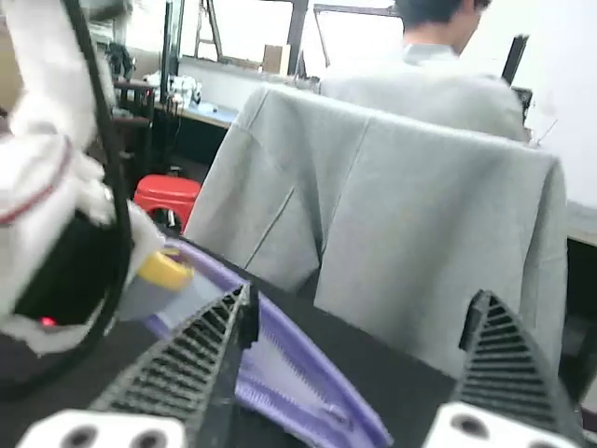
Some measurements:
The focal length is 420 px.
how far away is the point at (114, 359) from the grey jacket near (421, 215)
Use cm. 46.8 cm.
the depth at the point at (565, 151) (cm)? 184.8 cm.
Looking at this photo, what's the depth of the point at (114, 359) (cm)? 36.4 cm.
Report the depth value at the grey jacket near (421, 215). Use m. 0.648 m.
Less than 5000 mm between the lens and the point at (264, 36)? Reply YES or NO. YES.
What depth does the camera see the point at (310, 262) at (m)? 0.783 m.
